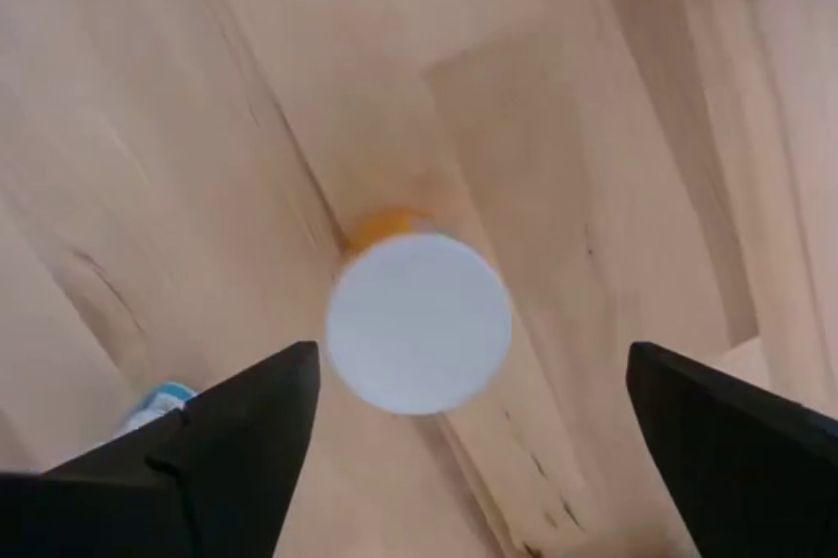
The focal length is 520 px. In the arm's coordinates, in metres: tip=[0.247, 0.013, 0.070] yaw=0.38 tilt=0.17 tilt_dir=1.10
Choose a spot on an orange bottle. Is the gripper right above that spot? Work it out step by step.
Orange bottle: at (420, 320)
Spot straight below the gripper: (463, 326)
Error right in the picture ~ -0.011 m
Error up in the picture ~ 0.002 m
Picture right, in the arm's axes = (cos(yaw), sin(yaw)) = (cos(0.38), sin(0.38)) = (0.929, 0.371)
Picture up, in the arm's axes = (-sin(yaw), cos(yaw)) = (-0.371, 0.929)
Move = error right * picture right + error up * picture up = -0.011 * (0.929, 0.371) + 0.002 * (-0.371, 0.929) = (-0.011, -0.002) m
Target = tip + move = (0.247, 0.013) + (-0.011, -0.002) = (0.236, 0.011) m
Distance to move = sqrt((-0.011)**2 + (-0.002)**2) = 0.011 m
Lined up (within 0.02 m)? 0.011 < 0.02, so yes
